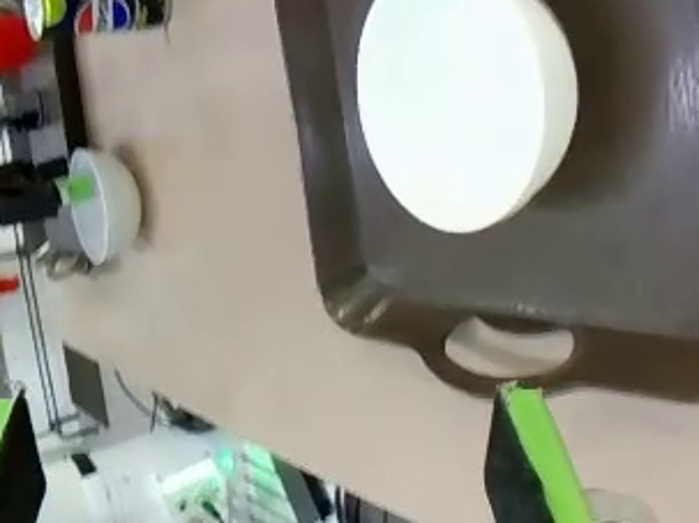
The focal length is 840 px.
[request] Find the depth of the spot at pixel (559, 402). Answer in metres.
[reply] 0.406 metres from the camera.
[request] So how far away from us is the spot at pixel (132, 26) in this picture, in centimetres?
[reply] I'd say 65.7 centimetres.
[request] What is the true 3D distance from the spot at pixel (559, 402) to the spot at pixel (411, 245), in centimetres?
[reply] Approximately 12.5 centimetres.
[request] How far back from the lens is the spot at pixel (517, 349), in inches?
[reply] About 16.1 inches.
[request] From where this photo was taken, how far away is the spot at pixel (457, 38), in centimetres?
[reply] The camera is 32.6 centimetres from the spot at pixel (457, 38).
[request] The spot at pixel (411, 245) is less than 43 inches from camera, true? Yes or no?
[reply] yes
